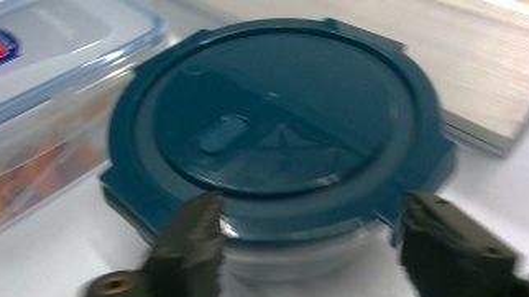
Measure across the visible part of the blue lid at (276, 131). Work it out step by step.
Physical size ~ 14.8 cm
Opposite edges: (110, 131), (439, 131)
Size in the image = 439 - 110 = 329 px
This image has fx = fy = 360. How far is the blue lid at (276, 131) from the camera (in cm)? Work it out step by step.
Depth = focal length * physical size / size in the image = 360 * 14.8 / 329 = 16.2 cm
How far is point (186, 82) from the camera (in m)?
0.182
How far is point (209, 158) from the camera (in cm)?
14.9
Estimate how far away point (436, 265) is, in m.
0.079
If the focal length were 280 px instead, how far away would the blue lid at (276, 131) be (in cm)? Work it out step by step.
Depth = focal length * physical size / size in the image = 280 * 14.8 / 329 = 12.6 cm
